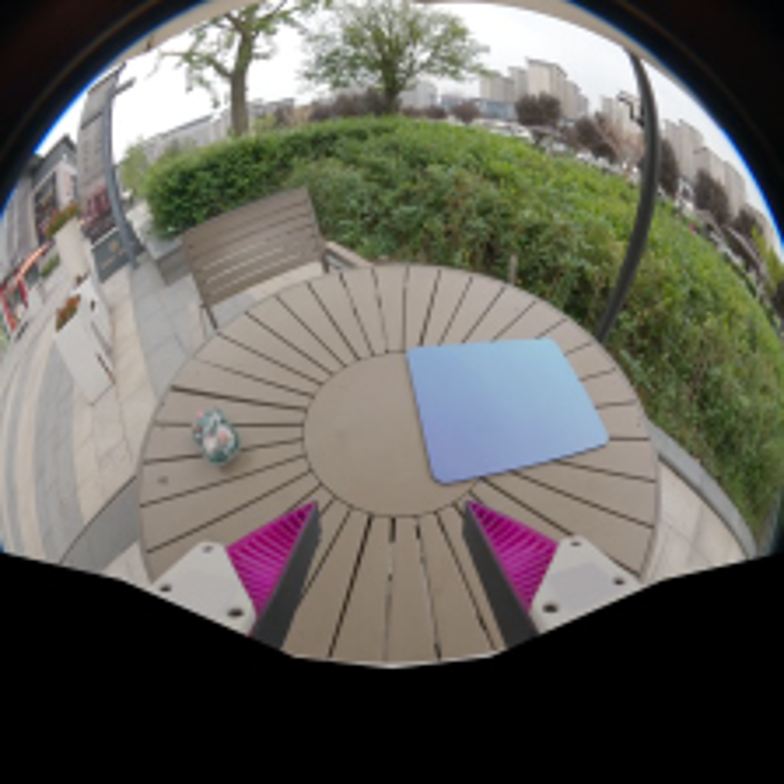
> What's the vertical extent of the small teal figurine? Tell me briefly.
As it sits, the small teal figurine is 0.027 m tall.
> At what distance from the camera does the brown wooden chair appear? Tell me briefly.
The range from the camera to the brown wooden chair is 0.851 m.
